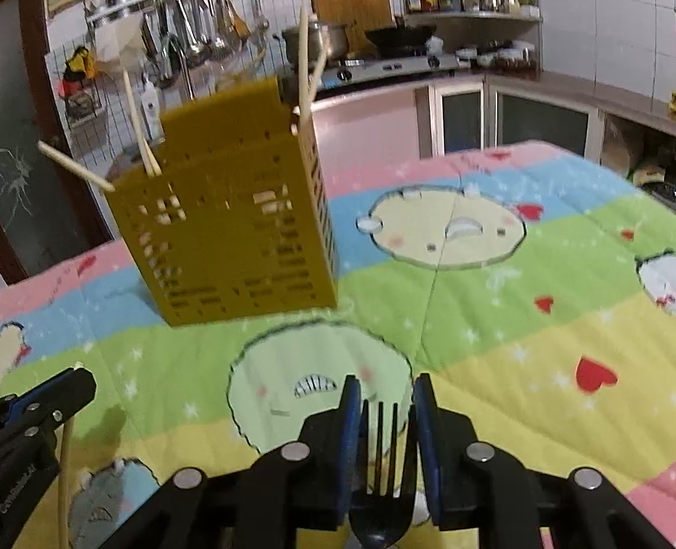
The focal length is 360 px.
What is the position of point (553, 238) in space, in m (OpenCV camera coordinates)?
(0.181, -0.032, 0.263)

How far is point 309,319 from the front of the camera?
0.256 m

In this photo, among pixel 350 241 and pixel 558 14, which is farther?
pixel 558 14

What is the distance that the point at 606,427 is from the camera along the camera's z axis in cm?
13.4

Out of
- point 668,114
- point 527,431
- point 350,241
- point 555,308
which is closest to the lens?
point 527,431

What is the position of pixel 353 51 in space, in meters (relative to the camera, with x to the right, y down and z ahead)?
(0.038, -0.989, 1.359)

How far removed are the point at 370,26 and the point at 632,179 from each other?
1.387 meters

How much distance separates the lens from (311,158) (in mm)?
234

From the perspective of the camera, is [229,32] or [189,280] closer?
[189,280]

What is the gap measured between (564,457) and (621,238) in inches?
8.45

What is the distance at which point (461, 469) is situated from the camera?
68 millimetres

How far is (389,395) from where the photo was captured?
192 millimetres

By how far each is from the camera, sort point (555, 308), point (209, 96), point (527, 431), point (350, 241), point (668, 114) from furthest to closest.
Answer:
point (668, 114)
point (350, 241)
point (209, 96)
point (555, 308)
point (527, 431)

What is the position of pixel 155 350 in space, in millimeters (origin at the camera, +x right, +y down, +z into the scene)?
(-150, 59, 260)

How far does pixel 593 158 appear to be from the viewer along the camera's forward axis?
102.0 cm

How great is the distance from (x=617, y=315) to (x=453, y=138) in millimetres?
1386

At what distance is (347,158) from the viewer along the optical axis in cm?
126.0

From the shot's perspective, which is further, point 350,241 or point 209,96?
point 350,241

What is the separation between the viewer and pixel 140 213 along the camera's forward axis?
22.3cm

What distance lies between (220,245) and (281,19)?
1550 millimetres

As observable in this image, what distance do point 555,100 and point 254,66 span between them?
1242 mm

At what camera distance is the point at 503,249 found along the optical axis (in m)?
0.265
